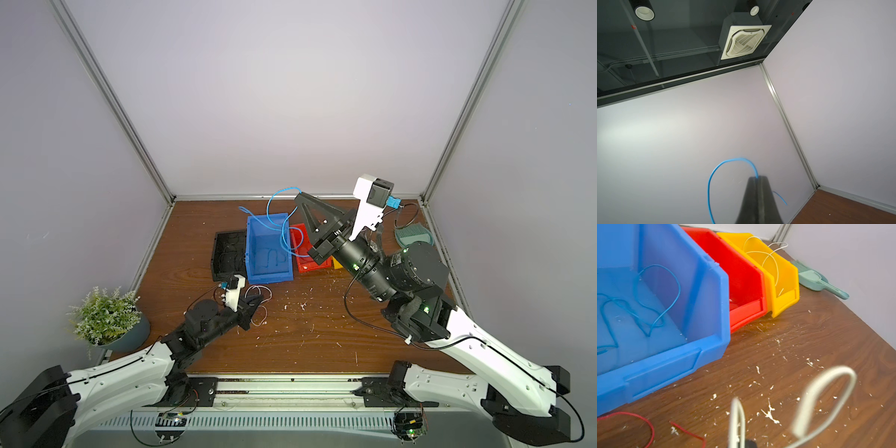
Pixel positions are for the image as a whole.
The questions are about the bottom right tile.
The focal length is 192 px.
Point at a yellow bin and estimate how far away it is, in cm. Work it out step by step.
Pixel: (787, 280)
Edge pixels: (745, 232), (792, 305)
Span in pixels = sqrt((792 - 745)^2 + (305 - 232)^2) = 87 px
Real span ≈ 19.1 cm
Distance from the camera = focal length * real span / span in pixels = 192 * 19.1 / 87 = 42.2 cm
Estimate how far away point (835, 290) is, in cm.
58.7
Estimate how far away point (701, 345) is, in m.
0.203
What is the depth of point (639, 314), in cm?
26.7
